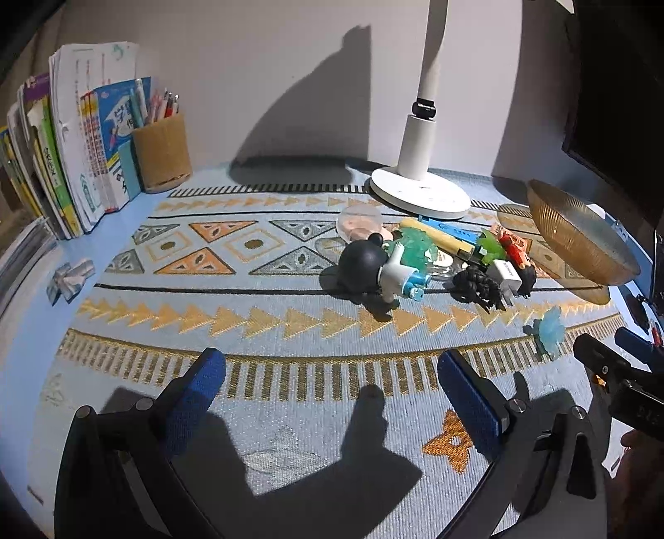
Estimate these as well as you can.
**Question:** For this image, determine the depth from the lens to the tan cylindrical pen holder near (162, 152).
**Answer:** 30.5 centimeters

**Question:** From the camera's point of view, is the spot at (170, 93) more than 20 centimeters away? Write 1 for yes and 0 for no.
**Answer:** 1

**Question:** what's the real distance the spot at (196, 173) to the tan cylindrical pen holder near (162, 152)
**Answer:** 8.8 centimeters

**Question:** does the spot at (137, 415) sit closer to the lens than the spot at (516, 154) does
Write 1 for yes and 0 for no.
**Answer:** 1

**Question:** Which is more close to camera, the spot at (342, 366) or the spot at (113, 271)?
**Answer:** the spot at (342, 366)

